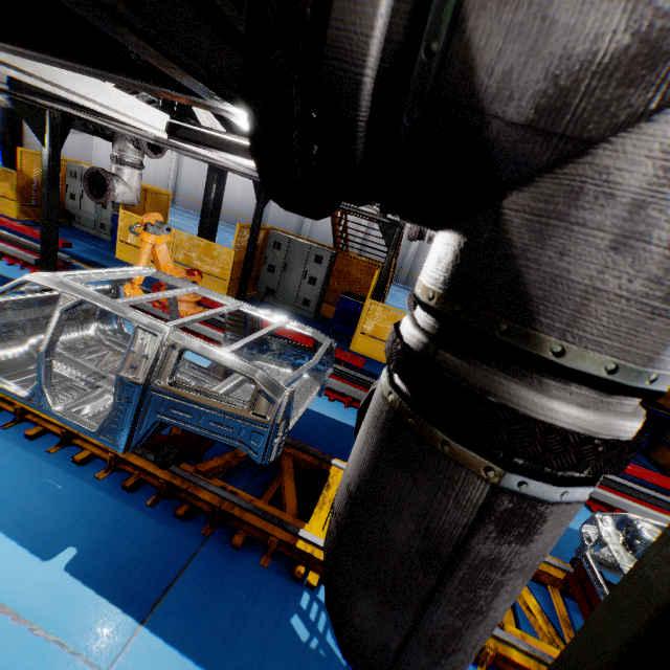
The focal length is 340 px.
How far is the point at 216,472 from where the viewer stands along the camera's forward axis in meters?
3.93

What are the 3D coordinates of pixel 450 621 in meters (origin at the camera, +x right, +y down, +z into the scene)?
(0.24, 0.59, 0.69)

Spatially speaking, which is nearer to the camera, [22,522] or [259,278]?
[22,522]

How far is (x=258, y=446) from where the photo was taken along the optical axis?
279 centimetres

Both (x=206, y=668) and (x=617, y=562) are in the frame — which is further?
(x=617, y=562)

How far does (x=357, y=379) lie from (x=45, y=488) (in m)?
4.99

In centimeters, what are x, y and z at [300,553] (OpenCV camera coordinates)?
(-34, 216, 332)

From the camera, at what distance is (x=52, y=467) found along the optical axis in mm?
3461

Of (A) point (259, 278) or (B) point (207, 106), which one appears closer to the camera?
(B) point (207, 106)

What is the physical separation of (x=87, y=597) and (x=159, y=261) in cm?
524

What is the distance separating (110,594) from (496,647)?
3.25 metres

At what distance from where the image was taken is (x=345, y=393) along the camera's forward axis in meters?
6.24

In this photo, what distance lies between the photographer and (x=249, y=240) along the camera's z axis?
9.60 meters

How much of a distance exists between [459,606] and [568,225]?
730 millimetres

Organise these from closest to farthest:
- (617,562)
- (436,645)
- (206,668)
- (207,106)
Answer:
(436,645), (207,106), (206,668), (617,562)

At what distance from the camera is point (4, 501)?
302 centimetres

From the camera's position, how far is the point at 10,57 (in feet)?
6.72

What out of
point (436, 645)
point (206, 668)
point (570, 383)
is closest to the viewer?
point (570, 383)

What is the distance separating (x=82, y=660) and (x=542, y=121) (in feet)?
12.0

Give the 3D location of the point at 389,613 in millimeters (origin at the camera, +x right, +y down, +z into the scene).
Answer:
(118, 600, 721)

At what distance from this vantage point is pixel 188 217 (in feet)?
80.2

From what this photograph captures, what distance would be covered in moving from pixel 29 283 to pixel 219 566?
334 cm

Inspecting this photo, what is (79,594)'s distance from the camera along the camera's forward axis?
257 cm
